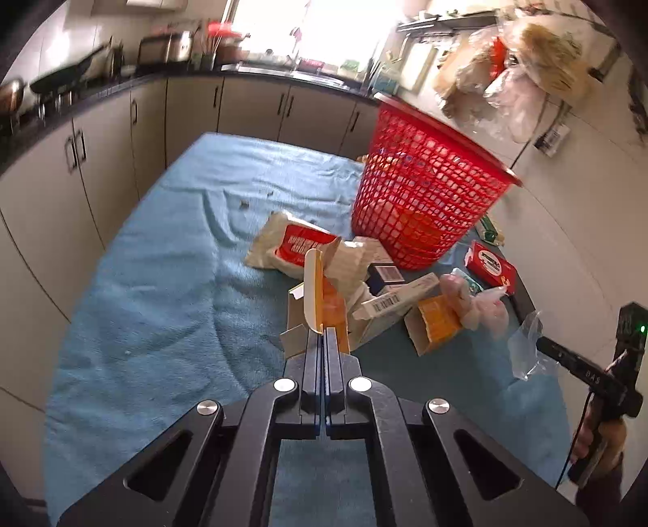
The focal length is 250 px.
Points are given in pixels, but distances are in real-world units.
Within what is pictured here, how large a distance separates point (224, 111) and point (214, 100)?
0.093 metres

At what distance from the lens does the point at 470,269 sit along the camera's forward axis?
375mm

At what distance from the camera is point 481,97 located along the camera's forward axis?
1.997 ft

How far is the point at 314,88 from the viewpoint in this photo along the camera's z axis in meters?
1.048

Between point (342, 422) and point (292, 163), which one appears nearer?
point (342, 422)

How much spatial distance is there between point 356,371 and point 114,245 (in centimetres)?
27.7

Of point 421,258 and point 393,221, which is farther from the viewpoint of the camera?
point 421,258

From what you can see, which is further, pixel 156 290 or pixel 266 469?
pixel 156 290

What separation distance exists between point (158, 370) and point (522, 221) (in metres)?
0.825

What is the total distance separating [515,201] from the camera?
0.557 m

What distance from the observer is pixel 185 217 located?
264mm

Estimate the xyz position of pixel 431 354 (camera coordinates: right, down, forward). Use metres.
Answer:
(0.118, 0.091, 0.242)

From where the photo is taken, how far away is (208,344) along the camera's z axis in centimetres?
18.2

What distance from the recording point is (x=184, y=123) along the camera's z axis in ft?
3.613

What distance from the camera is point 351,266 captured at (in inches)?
9.13

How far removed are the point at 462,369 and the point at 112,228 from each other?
1.356 metres

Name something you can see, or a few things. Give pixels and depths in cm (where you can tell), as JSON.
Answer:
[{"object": "blue cloth", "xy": [170, 292], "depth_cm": 19.9}, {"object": "orange carton", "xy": [328, 300]}, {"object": "red mesh basket", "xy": [421, 203]}, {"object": "long white barcoded box", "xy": [393, 302], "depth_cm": 20.5}, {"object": "small orange box", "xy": [438, 324], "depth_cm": 24.0}]

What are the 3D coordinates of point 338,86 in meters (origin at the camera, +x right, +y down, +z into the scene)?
(0.086, -0.990, 1.080)
